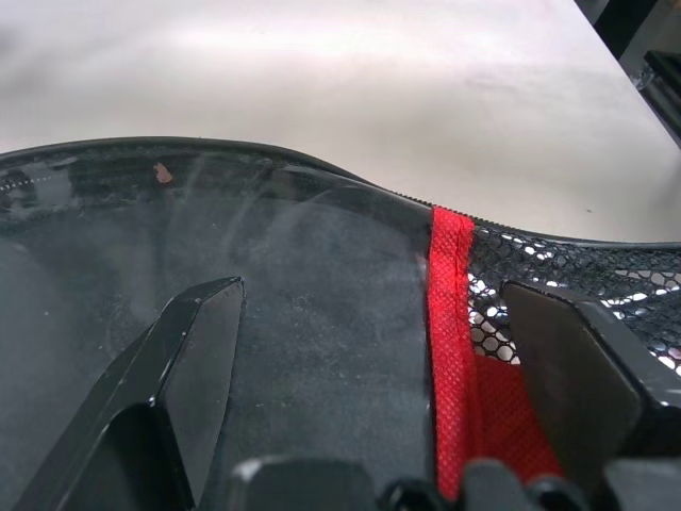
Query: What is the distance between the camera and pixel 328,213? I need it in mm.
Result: 135 mm.
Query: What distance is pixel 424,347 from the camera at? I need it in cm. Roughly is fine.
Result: 11 cm.
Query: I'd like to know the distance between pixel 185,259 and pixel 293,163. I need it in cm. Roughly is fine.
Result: 5 cm.
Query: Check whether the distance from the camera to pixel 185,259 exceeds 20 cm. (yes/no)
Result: No.
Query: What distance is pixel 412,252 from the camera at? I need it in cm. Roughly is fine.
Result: 13 cm.
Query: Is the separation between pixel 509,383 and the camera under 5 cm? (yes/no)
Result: No.
